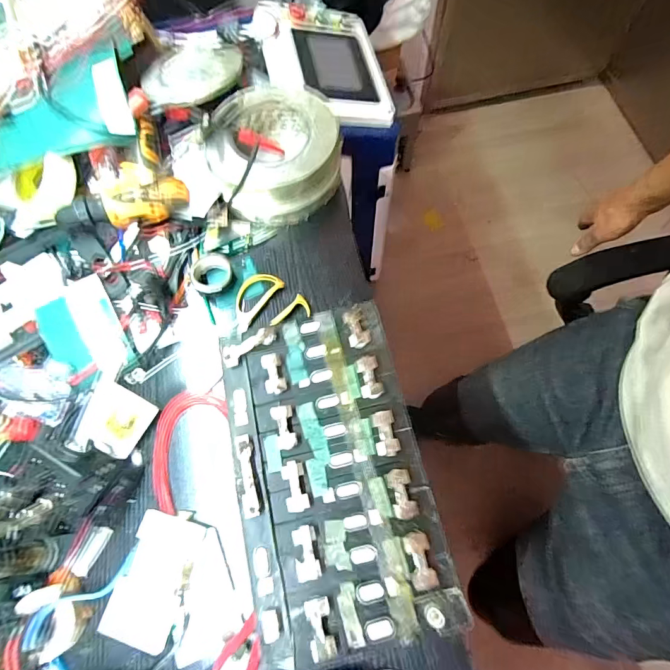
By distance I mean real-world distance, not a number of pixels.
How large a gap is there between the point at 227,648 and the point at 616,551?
44.8 centimetres

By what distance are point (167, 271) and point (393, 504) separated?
432mm

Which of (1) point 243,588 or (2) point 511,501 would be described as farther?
(2) point 511,501

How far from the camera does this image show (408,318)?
1.335 m

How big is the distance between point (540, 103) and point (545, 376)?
1.609 metres

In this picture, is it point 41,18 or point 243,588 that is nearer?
point 243,588

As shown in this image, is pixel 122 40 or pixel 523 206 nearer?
pixel 122 40

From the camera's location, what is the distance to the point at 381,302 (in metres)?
1.328

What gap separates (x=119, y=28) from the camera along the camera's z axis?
0.628m

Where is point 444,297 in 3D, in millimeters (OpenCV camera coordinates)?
(373, -129, 1327)

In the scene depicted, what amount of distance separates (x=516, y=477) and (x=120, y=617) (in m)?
1.029

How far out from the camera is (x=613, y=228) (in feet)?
1.933

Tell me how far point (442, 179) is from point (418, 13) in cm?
56.4

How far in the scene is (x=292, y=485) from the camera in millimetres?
367

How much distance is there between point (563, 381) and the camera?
51.3cm

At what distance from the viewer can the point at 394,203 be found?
142.2 cm

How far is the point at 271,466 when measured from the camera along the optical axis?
0.377 m

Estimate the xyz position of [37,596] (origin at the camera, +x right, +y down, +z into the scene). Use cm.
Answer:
(-31.6, 27.8, 41.4)

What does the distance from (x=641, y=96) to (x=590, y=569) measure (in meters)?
1.915

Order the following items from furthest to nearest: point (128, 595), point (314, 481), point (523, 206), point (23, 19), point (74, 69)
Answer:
point (523, 206) → point (23, 19) → point (74, 69) → point (128, 595) → point (314, 481)

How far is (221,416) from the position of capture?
502mm

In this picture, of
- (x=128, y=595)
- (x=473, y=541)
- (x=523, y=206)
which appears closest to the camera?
(x=128, y=595)

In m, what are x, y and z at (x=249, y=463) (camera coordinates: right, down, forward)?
(-0.082, 0.123, 0.372)
